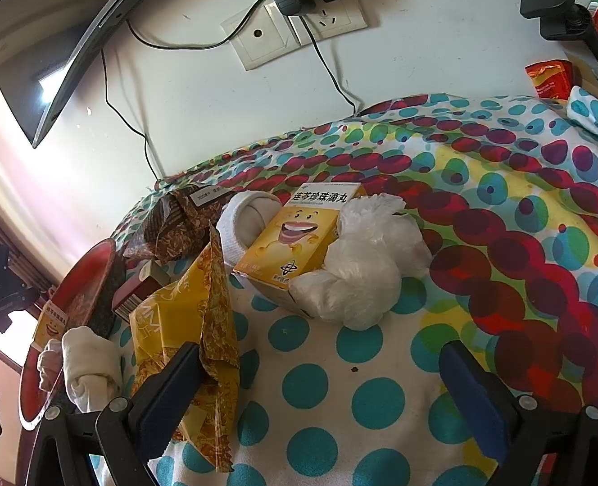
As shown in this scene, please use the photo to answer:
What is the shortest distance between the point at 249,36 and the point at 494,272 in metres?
0.363

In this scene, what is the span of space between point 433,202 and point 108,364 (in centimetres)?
27.9

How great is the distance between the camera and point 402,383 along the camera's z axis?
0.104m

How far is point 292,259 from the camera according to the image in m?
0.148

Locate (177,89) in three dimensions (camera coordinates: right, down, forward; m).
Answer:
(-0.195, -0.244, 0.361)

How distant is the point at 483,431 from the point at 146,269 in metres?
0.269

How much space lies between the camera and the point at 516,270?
11.1 centimetres

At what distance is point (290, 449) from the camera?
102mm

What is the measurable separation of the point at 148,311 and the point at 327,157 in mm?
226

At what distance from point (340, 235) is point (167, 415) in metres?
0.114

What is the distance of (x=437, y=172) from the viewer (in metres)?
0.191

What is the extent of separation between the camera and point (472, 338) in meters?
0.102

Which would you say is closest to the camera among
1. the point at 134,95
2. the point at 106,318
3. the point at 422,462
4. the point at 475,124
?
the point at 422,462

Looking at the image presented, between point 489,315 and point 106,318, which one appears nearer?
point 489,315

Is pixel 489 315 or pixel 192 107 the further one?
pixel 192 107

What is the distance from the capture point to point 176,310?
0.121 meters

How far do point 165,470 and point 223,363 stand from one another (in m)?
0.096

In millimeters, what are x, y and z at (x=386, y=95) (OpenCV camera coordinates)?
(107, -191, 306)

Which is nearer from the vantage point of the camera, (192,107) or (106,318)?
(106,318)

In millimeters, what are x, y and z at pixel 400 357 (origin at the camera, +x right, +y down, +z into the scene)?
(46, 52, 113)

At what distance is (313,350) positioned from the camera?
0.446 feet

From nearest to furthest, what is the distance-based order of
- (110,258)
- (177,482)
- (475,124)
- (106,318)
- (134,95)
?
(177,482), (475,124), (106,318), (110,258), (134,95)

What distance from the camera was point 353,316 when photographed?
118mm
